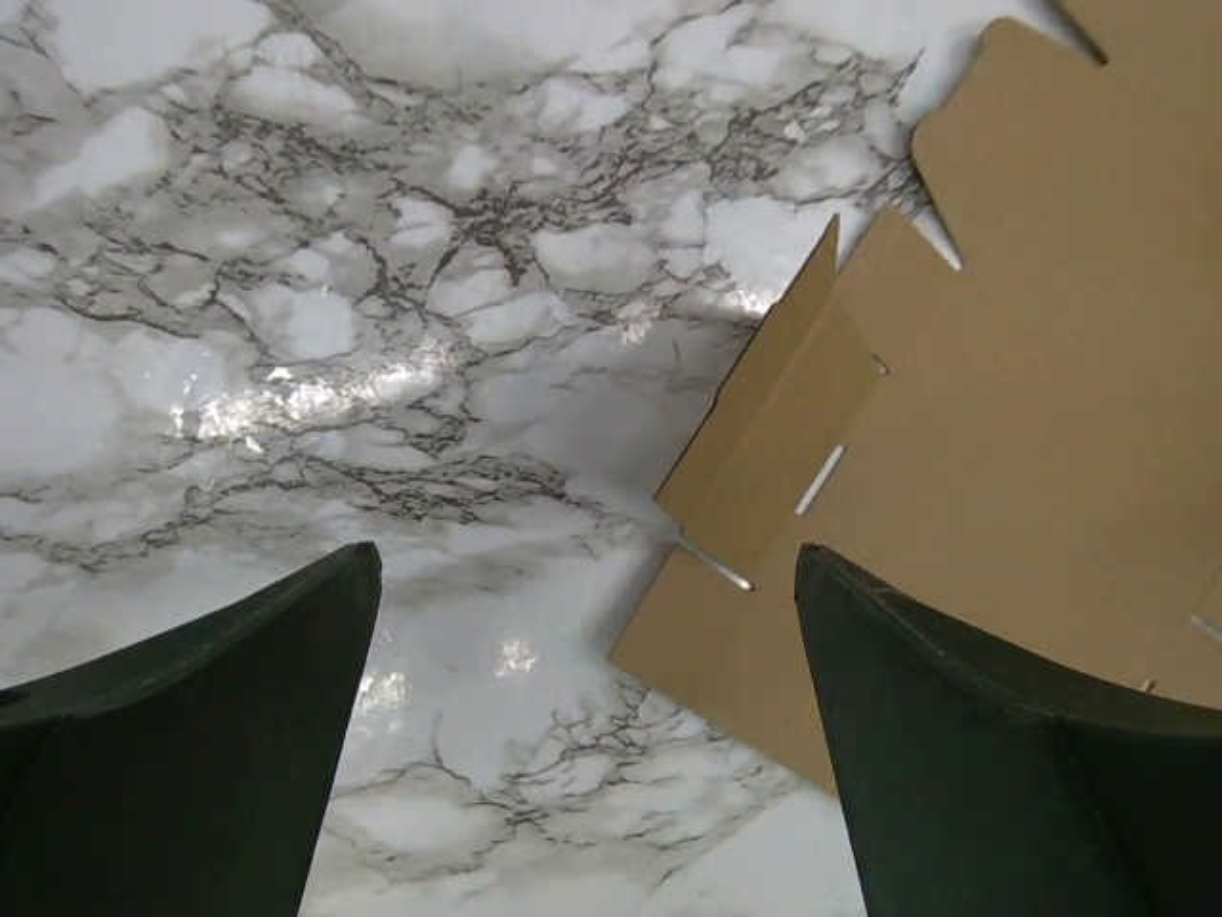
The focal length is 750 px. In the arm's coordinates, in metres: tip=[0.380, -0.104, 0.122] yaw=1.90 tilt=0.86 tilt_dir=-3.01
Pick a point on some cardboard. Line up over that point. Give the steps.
Cardboard: pixel (1024, 478)
Spot straight below the gripper: (530, 513)
Gap right in the image ≈ 0.192 m
Gap up in the image ≈ 0.008 m
Image right, in the arm's axes = (cos(yaw), sin(yaw)) = (cos(1.90), sin(1.90)) = (-0.323, 0.946)
Image up, in the arm's axes = (-sin(yaw), cos(yaw)) = (-0.946, -0.323)
Move = gap right × image right + gap up × image up = 0.192 × (-0.323, 0.946) + 0.008 × (-0.946, -0.323) = (-0.070, 0.179) m
Goal = tip + move = (0.380, -0.104) + (-0.070, 0.179) = (0.310, 0.075) m
Length of the move = √((-0.070)² + 0.179²) = 0.192 m
Already lined up (within 0.02 m)? 0.192 ≥ 0.02, so no
